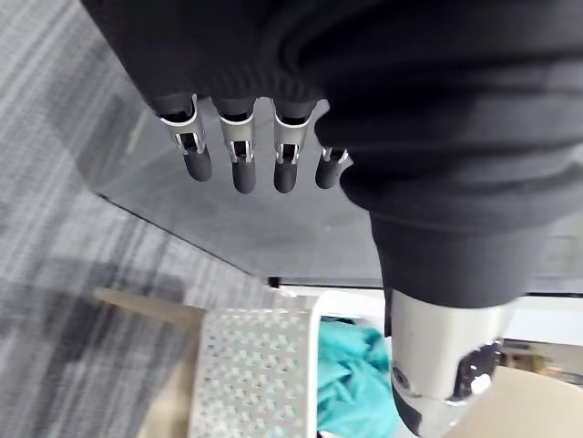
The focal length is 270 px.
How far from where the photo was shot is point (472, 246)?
61 millimetres

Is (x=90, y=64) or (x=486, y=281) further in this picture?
(x=90, y=64)

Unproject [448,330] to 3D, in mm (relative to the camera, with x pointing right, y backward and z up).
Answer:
(44, -81, -30)

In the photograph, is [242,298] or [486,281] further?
[242,298]

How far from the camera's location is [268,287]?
877 mm

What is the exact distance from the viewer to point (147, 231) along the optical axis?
0.621m

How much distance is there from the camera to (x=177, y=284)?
2.172 ft

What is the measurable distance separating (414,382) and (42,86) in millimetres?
729

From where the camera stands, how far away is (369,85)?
49 mm

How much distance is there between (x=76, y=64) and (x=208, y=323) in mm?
610

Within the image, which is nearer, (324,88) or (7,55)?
(324,88)

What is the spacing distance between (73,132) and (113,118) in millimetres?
84

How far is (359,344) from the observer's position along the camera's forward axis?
366 mm

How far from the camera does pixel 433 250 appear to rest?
6.7 centimetres

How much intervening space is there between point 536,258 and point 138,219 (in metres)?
0.683

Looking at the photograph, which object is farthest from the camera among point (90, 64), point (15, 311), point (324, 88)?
point (90, 64)

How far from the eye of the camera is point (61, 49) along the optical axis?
1.752 ft

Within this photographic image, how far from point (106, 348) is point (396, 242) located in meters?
0.652

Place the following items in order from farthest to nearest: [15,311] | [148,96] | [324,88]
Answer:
[15,311] → [148,96] → [324,88]

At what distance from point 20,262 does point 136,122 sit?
350mm

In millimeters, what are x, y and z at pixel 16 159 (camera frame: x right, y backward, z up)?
(-484, -472, 118)

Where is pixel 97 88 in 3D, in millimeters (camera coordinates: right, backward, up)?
(-415, -574, 290)

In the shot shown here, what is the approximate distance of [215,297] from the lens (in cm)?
73.7
